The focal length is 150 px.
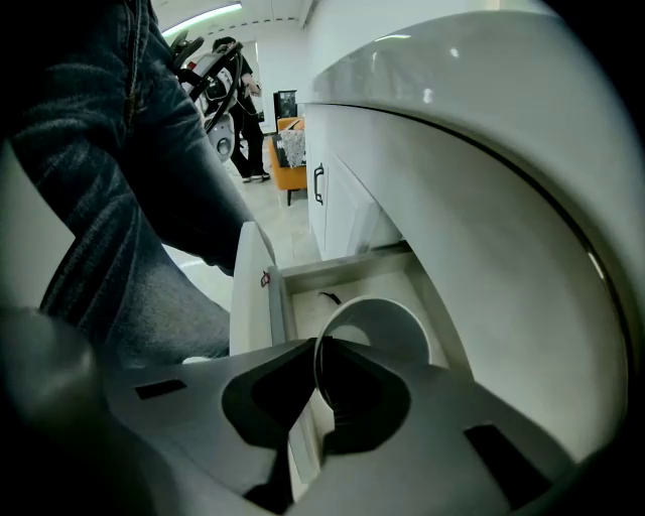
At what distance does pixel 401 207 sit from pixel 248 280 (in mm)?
149

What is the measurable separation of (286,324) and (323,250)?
0.515 m

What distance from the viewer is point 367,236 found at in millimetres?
225

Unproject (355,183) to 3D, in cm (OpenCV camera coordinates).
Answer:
(4.8, -12.0, 21.0)

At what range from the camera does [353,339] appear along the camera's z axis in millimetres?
132

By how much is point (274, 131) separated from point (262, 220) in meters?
3.241

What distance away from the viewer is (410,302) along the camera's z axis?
23.5 cm

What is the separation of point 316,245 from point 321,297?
75.6 centimetres

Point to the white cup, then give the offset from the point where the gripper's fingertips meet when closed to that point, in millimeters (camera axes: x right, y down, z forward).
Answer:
[388, 324], offset (64, 0, 14)

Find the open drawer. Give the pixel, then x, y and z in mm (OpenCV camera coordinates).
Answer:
(347, 265), at (34, 3, 211)

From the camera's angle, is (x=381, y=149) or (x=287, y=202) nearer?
(x=381, y=149)

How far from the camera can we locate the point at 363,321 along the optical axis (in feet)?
0.422

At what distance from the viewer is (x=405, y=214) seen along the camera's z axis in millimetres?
121

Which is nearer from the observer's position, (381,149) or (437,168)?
(437,168)

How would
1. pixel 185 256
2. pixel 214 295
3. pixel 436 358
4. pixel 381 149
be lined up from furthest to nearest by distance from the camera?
1. pixel 185 256
2. pixel 214 295
3. pixel 436 358
4. pixel 381 149

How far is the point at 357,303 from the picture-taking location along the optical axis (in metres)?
0.111

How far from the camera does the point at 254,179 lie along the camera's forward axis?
4.870 ft

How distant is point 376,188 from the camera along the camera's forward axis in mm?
160

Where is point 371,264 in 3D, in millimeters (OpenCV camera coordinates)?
(74, 2, 226)
